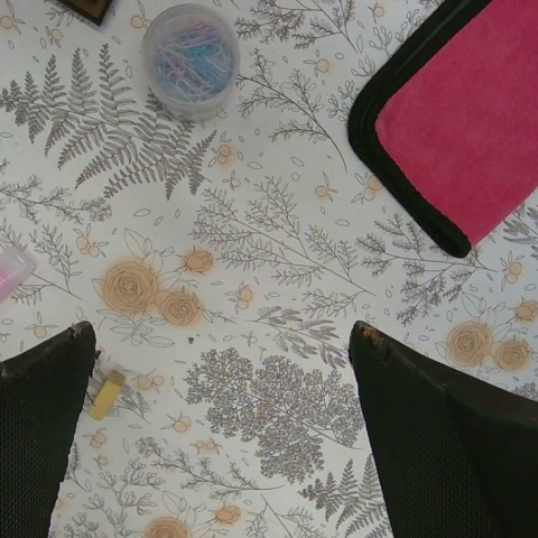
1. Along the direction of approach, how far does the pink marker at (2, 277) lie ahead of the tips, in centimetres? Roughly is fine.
12 cm.
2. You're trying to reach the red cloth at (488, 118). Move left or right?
Right.
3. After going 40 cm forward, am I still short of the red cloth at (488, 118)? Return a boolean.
False
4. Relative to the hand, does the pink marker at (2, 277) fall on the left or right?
Left.
